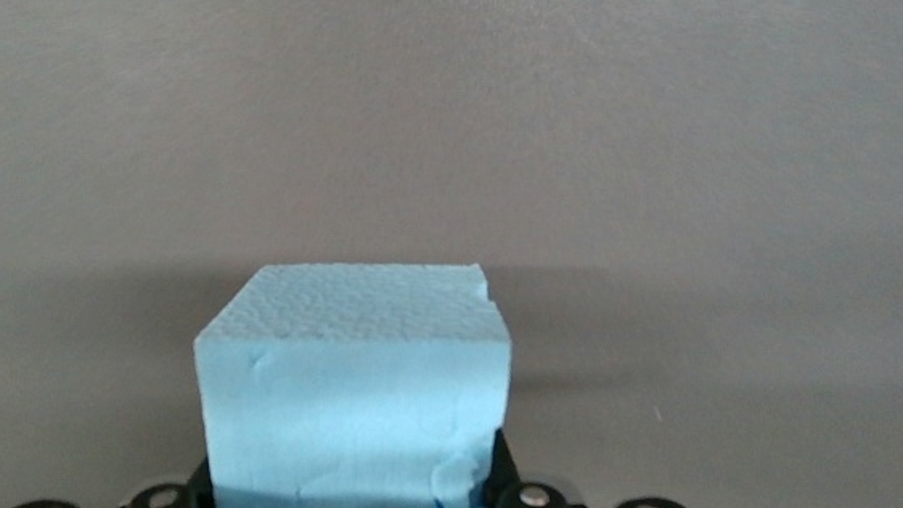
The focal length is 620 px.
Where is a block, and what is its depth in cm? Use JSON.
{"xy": [354, 381], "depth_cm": 10.9}
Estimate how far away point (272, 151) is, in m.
0.234
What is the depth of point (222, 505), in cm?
11.7
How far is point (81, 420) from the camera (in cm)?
25.8
